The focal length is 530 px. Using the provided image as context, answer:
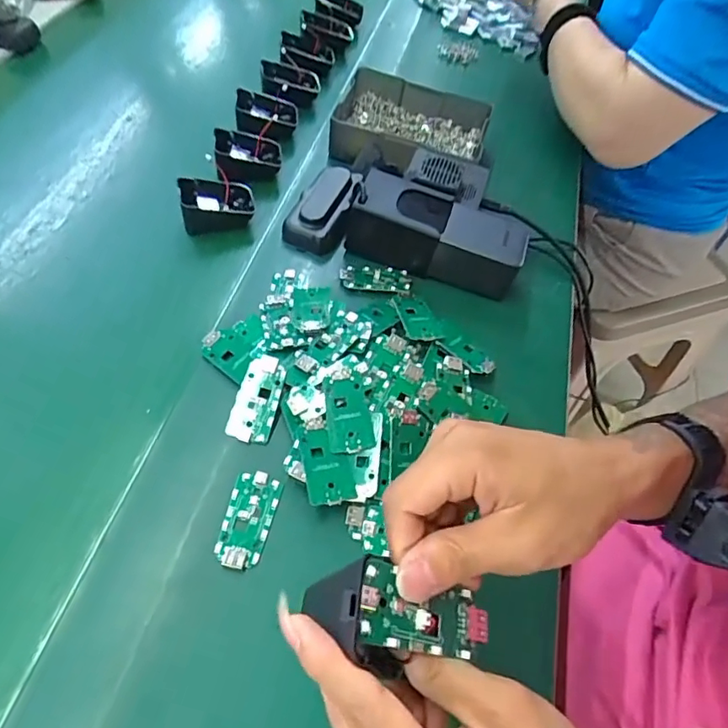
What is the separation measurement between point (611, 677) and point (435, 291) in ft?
1.081

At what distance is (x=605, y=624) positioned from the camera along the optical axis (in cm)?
40.7

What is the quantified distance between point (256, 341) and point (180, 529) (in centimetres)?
15.0

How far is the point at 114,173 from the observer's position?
0.550 m

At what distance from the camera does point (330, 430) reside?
383 mm

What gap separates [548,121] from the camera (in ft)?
2.527

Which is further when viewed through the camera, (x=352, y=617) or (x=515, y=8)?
(x=515, y=8)

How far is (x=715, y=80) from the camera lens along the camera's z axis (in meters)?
0.528

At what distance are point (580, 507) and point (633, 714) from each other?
237 millimetres

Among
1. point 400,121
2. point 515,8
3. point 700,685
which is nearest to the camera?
point 700,685

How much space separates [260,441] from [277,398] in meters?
0.034

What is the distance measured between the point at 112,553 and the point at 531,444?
0.870 ft

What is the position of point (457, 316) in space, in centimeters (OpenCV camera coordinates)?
(8.3, -4.2, 47.6)

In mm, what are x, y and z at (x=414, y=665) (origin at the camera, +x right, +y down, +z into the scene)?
(21, 126, 223)

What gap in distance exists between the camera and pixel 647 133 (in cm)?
56.7

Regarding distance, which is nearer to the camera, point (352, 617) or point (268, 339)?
point (352, 617)

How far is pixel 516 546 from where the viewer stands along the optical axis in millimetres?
228

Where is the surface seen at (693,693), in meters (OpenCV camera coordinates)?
(0.218, 0.218, 0.354)

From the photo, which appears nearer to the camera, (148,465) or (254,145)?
(148,465)

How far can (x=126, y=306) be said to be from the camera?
562 mm

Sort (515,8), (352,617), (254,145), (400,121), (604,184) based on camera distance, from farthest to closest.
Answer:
(515,8) > (604,184) > (400,121) > (254,145) > (352,617)

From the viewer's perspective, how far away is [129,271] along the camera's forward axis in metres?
0.543

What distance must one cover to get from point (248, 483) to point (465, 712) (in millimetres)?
207
